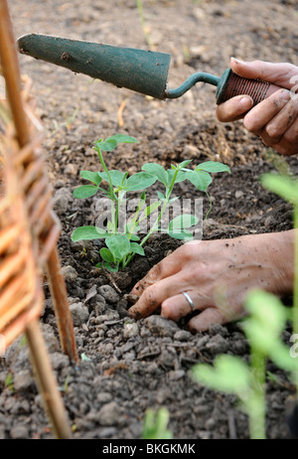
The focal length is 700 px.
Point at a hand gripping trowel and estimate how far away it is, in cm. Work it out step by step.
Position in the image: (135, 68)
Opposite edges: (18, 44), (268, 95)
Size in pixels = √((268 − 18)² + (95 − 44)²) = 255 px
Real size ≈ 25.3 cm
Distance = focal length × real size ÷ size in pixels = 700 × 25.3 ÷ 255 = 69.5 cm
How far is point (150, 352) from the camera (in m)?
0.595
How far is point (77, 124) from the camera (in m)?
0.951
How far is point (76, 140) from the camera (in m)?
0.907
